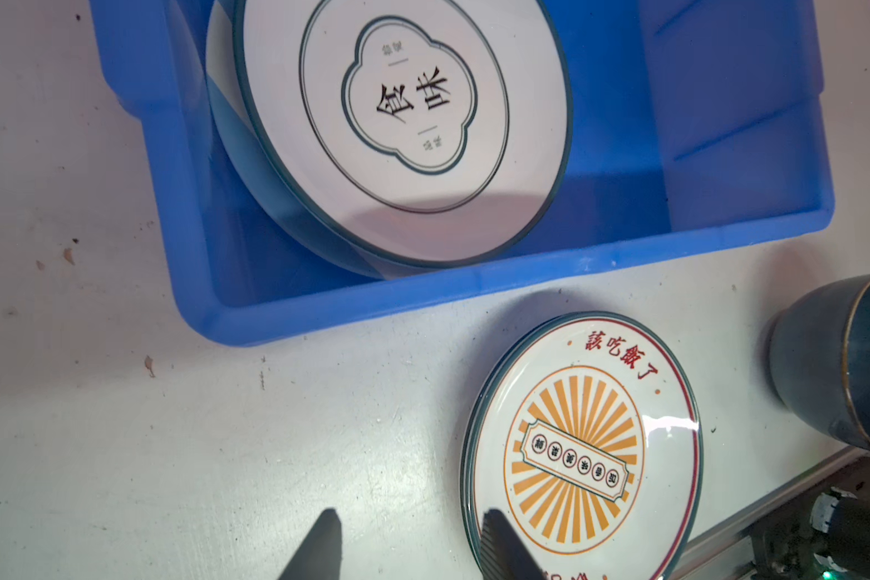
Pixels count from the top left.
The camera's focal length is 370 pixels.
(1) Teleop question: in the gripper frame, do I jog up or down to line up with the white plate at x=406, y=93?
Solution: up
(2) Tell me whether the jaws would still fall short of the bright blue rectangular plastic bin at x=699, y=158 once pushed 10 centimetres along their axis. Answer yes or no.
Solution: yes
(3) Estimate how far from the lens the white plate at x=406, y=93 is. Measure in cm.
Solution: 22.2
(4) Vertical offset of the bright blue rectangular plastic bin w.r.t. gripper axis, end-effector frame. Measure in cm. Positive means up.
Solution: 6.4
